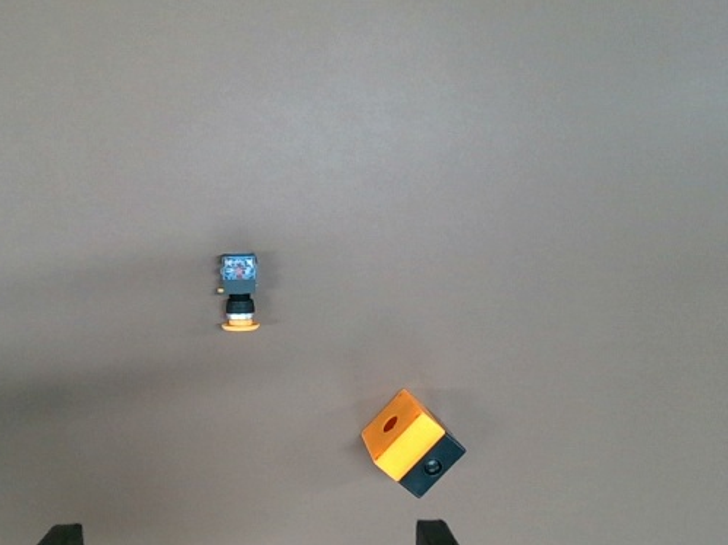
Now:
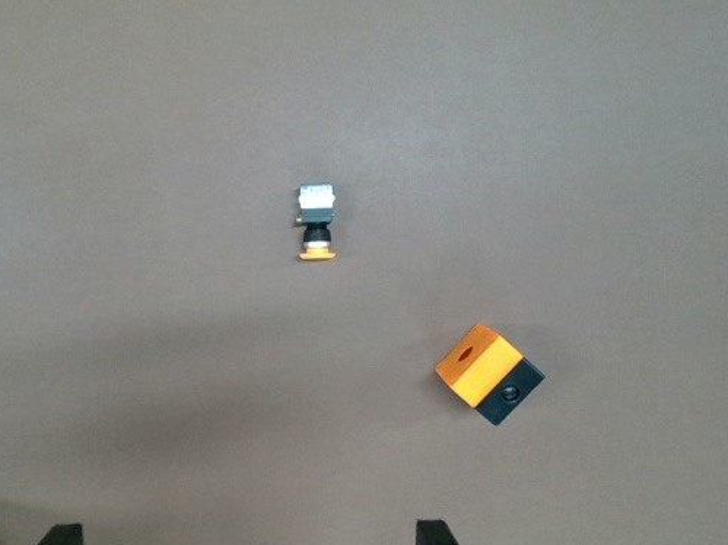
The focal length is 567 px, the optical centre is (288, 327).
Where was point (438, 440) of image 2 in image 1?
[364, 501]
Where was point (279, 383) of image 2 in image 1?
[203, 451]
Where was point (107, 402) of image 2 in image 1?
[20, 473]
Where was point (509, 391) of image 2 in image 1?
[432, 465]
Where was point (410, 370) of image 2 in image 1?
[336, 435]
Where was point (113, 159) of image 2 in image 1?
[17, 222]
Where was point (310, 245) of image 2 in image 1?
[232, 317]
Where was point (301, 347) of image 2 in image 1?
[225, 414]
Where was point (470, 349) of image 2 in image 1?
[394, 419]
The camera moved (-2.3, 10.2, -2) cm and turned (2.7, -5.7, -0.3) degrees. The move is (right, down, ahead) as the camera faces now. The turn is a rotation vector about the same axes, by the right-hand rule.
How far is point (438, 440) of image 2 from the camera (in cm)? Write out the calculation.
Match in image 1: (364, 501)
Lens distortion: small
Corrected for the turn = (364, 501) rotated by (-2.7, 5.7, 0.3) degrees = (423, 535)
Shift in y = 535 − 440 = 95 px
Pixels from centre = 535 − 327 = 208 px
Depth = (focal length × move down − pixels from centre × move ahead) / shift = (567 × 10.2 − 208 × (-2)) / 95 = (5783.4 − (-416)) / 95 = 6199.4 / 95 = 65.3 cm
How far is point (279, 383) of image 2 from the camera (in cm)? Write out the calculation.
Match in image 1: (203, 451)
Lens distortion: small
Corrected for the turn = (203, 451) rotated by (-2.7, 5.7, 0.3) degrees = (259, 478)
Shift in y = 478 − 383 = 95 px
Pixels from centre = 478 − 327 = 151 px
Depth = (focal length × move down − pixels from centre × move ahead) / shift = (567 × 10.2 − 151 × (-2)) / 95 = (5783.4 − (-302)) / 95 = 6085.4 / 95 = 64.1 cm
